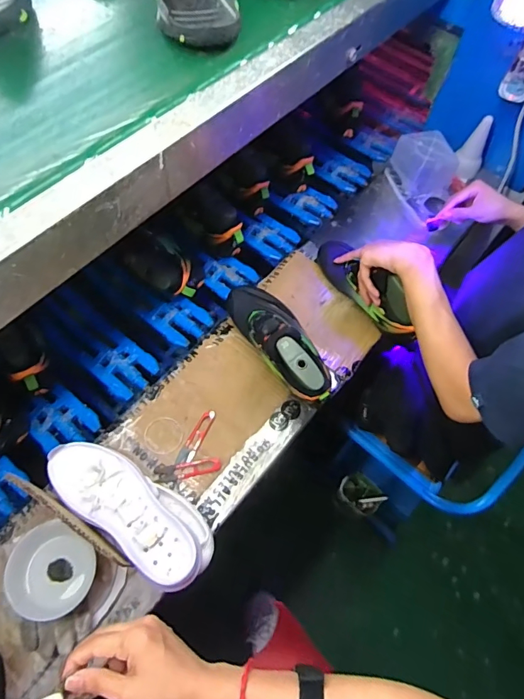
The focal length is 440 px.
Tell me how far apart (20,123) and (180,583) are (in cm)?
58.7

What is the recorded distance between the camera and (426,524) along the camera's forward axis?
135.2 cm

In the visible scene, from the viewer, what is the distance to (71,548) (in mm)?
621

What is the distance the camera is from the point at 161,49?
0.566 meters

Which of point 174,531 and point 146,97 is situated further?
point 174,531

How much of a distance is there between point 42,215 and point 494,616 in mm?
1473

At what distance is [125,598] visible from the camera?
2.012 feet

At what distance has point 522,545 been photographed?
137.2cm

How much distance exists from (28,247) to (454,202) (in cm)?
76.2

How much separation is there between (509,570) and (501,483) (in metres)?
0.700

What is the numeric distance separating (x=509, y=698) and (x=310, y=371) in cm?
115.5

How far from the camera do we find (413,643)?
1.232 meters

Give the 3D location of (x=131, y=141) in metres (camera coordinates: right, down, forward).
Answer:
(-0.145, -0.229, 0.486)

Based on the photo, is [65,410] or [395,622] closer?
[65,410]

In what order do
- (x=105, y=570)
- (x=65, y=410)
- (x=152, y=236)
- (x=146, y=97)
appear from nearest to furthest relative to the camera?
1. (x=146, y=97)
2. (x=105, y=570)
3. (x=65, y=410)
4. (x=152, y=236)

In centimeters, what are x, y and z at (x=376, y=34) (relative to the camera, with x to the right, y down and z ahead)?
(18.6, -51.0, 71.3)

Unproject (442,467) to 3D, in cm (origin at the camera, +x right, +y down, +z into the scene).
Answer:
(38.3, 25.1, 93.4)

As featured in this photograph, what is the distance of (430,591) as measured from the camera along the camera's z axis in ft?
4.195

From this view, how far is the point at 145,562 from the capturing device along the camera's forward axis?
588 millimetres

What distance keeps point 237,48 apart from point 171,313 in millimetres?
457

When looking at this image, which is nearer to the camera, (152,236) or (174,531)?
(174,531)

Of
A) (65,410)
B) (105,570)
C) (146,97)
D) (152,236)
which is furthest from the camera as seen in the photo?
(152,236)

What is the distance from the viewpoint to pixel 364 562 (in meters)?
1.274
